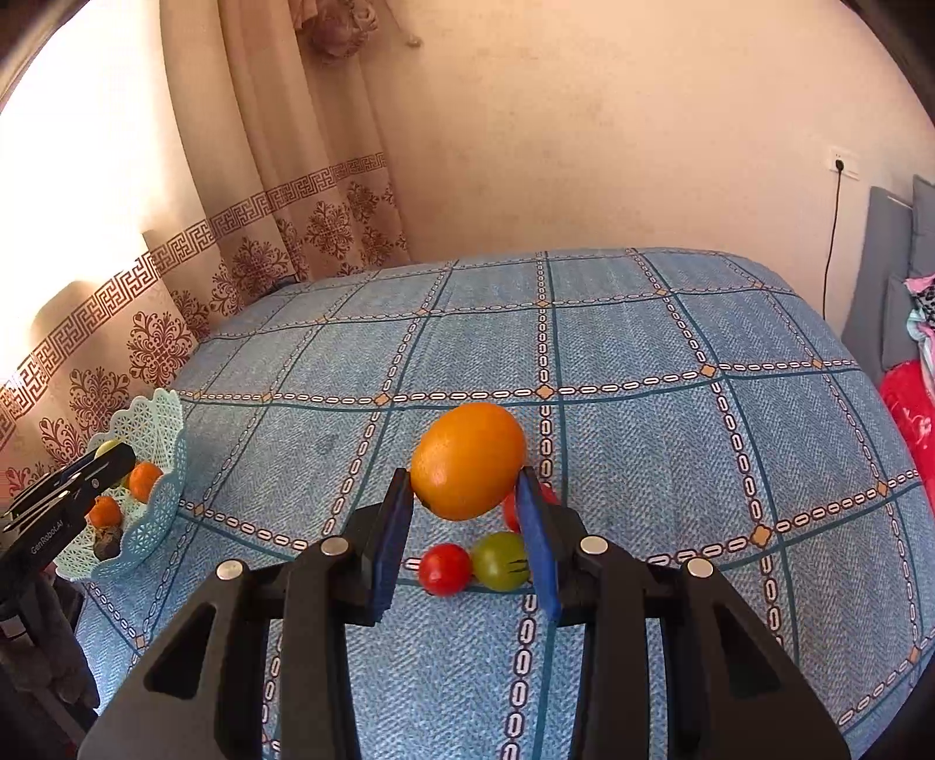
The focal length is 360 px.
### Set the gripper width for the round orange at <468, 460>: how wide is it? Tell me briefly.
The width of the round orange at <468, 460> is 0.041 meters.

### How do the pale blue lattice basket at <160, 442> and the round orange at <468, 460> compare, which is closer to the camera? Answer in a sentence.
Measured from the camera, the closer of the pale blue lattice basket at <160, 442> and the round orange at <468, 460> is the round orange.

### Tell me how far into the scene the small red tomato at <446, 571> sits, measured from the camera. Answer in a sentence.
The small red tomato at <446, 571> is at a depth of 0.151 meters.

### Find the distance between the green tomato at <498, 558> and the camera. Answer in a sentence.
The z-distance from the camera to the green tomato at <498, 558> is 0.149 meters.

